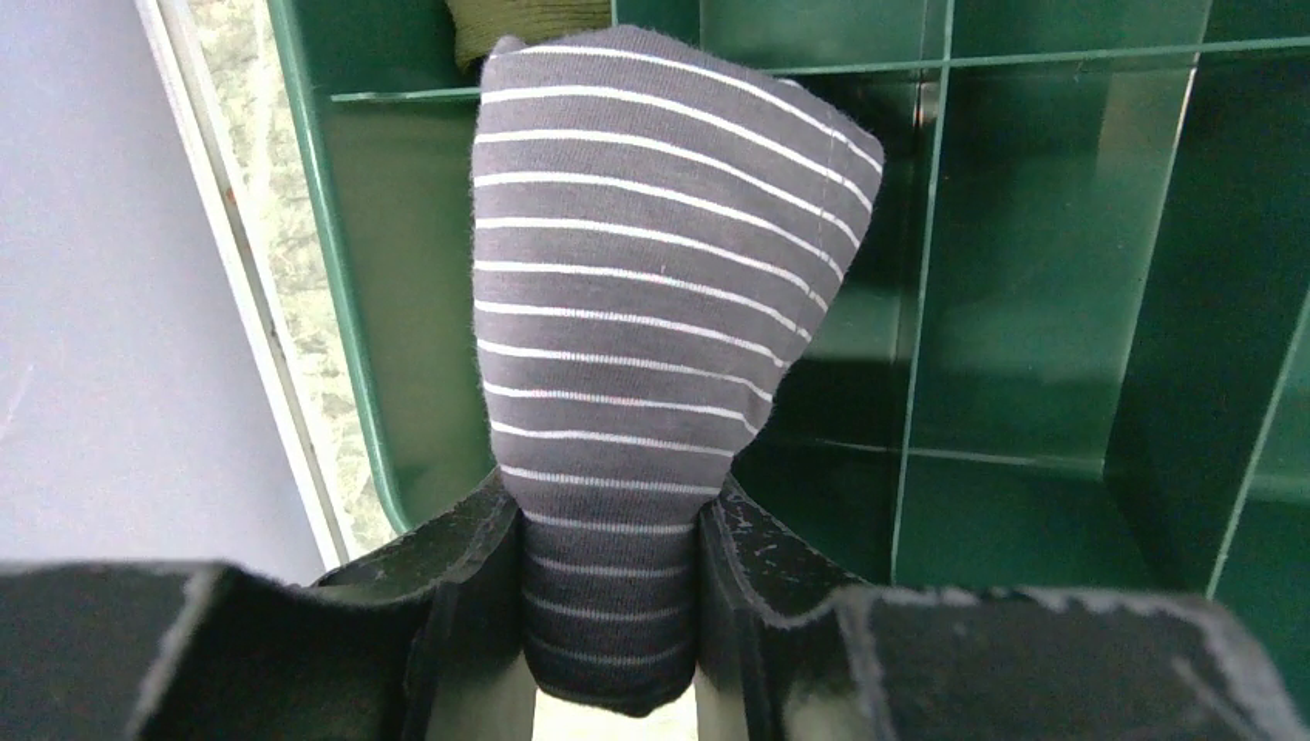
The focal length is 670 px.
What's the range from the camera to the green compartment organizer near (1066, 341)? About 184 millimeters.
